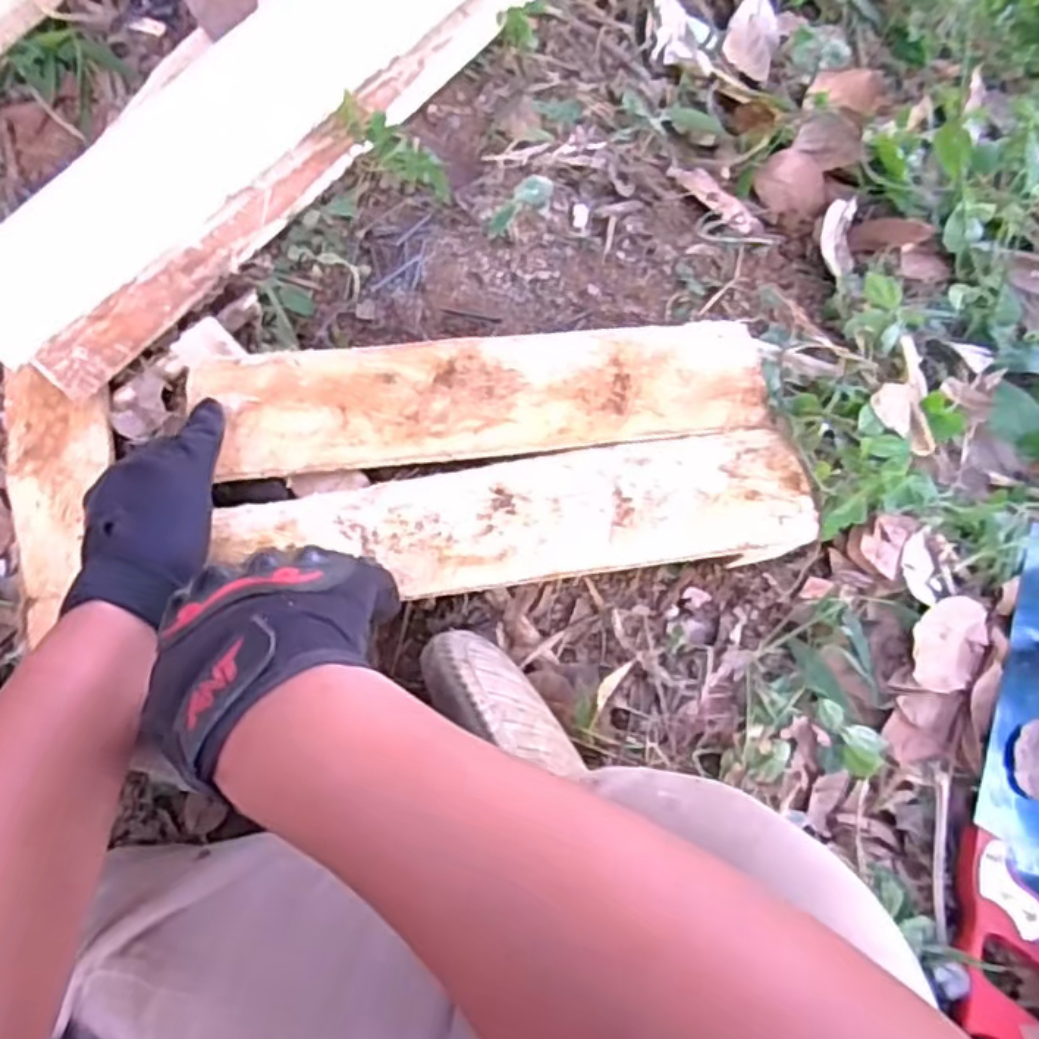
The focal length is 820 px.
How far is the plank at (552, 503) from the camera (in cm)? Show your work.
Opposite edges: (216, 559), (809, 488)
Real span ≈ 38.7 cm
Span in pixels = √((809 - 216)² + (559 - 488)²) = 597 px
Distance = focal length · real span / span in pixels = 820 · 38.7 / 597 = 53.2 cm
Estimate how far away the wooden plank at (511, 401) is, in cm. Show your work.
Opposite edges: (188, 401), (758, 353)
Real span ≈ 39.3 cm
Span in pixels = √((758 - 188)² + (401 - 353)²) = 572 px
Distance = focal length · real span / span in pixels = 820 · 39.3 / 572 = 56.3 cm
